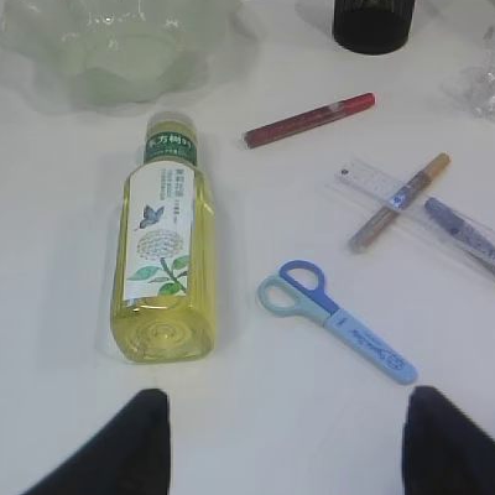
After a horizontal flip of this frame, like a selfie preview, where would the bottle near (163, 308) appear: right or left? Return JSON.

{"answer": "right"}

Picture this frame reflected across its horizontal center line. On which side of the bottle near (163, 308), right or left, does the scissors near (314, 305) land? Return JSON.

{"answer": "right"}

